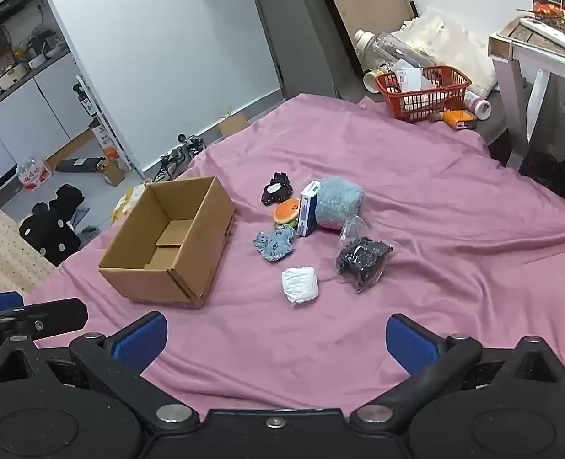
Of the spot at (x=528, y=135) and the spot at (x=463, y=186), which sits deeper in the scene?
spot at (x=528, y=135)
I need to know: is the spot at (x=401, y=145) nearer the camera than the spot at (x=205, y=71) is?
yes
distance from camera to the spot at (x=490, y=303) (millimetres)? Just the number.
360
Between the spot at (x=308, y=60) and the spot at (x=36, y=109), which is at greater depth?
spot at (x=36, y=109)
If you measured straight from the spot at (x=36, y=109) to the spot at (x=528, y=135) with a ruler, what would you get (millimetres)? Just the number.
2910
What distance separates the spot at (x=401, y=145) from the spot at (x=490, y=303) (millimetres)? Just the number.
364
